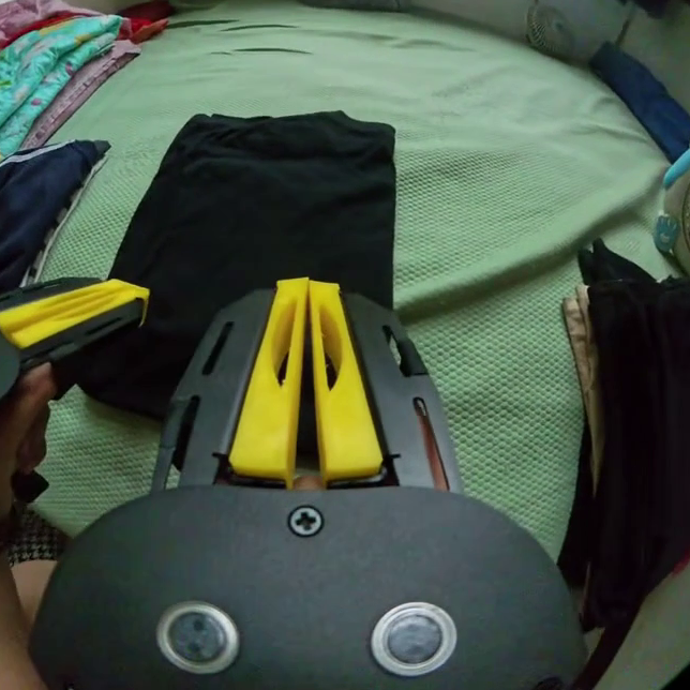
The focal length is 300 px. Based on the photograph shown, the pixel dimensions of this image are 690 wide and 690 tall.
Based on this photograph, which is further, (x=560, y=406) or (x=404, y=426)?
(x=560, y=406)

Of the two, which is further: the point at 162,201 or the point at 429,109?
the point at 429,109

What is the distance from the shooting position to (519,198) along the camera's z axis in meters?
0.313

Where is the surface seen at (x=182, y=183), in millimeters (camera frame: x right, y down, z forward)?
(-172, -167, 255)

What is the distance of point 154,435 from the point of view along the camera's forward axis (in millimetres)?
215

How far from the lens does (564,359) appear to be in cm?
25.5

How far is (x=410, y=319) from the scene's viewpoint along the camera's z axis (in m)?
0.253

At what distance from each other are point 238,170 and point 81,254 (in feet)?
0.666

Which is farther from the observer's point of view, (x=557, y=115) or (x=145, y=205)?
(x=557, y=115)

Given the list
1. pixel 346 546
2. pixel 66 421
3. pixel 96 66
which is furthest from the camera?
pixel 96 66

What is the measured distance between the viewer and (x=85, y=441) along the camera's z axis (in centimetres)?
20.5

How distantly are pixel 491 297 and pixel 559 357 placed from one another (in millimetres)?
94

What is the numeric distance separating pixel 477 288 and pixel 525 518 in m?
0.210

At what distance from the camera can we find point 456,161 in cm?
31.7

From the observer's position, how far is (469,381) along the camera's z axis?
245 millimetres

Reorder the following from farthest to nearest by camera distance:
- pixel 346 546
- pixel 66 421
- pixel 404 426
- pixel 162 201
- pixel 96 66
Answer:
pixel 96 66
pixel 162 201
pixel 66 421
pixel 404 426
pixel 346 546

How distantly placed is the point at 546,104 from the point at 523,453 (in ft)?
2.280

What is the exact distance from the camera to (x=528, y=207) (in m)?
0.309

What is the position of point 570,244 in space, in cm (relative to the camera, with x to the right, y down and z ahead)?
(26.5, -10.3, 28.0)

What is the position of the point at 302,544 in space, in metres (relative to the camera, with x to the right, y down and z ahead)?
(-0.007, 0.036, 0.048)

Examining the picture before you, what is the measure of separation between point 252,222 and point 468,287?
0.209 meters

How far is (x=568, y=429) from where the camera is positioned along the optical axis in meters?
0.240

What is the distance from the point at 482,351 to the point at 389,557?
0.236 meters
